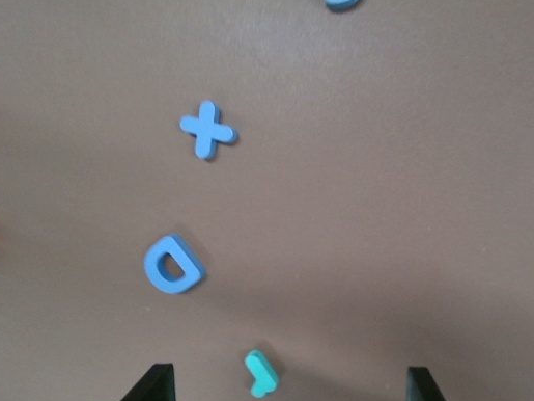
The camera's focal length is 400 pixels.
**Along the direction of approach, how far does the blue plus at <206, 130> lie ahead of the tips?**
6.7 cm more.

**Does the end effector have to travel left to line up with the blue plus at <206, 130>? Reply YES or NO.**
YES

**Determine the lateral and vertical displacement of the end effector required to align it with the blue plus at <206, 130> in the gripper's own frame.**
Go 5.1 cm left and 10.7 cm up.

